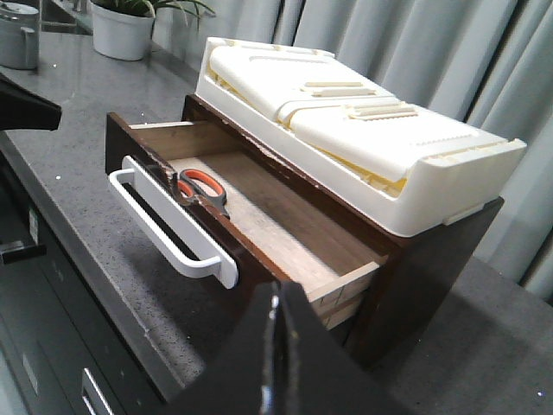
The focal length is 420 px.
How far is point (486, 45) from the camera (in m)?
0.752
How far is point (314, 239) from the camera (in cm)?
48.9
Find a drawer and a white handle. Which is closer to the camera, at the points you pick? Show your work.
Drawer: at (285, 233), depth ~ 48.5 cm
White handle: at (216, 263), depth ~ 34.7 cm
Comparison: 34.7 < 48.5
Closer to the camera: white handle
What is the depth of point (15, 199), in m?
0.834
